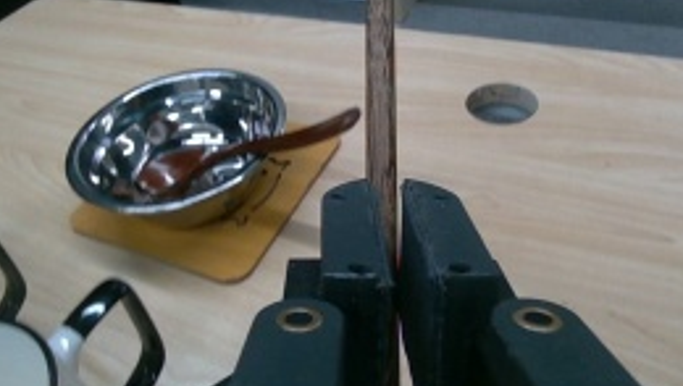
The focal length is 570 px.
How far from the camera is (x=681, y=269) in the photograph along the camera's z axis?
29.0 centimetres

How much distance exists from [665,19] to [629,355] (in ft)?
5.085

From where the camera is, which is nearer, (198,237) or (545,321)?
(545,321)

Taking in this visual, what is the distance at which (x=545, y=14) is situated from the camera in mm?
1612

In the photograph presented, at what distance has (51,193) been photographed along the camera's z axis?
39.7 centimetres

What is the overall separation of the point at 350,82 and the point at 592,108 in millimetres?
176

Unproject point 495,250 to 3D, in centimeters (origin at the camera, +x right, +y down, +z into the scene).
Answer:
(8.4, 3.2, 31.4)

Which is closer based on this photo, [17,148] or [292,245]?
[292,245]

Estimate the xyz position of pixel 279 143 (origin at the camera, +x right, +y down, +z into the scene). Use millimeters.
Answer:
(-33, -27, 303)

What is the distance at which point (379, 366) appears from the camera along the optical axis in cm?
7.9

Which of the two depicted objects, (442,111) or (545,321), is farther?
(442,111)

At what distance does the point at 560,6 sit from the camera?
64.21 inches

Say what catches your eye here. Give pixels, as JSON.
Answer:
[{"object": "stick", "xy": [384, 45]}]

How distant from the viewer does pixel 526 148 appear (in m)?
0.369

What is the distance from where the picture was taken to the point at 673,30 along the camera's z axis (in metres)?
1.473

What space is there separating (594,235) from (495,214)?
54 millimetres

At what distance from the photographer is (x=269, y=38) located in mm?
517

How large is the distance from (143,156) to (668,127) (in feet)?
1.123
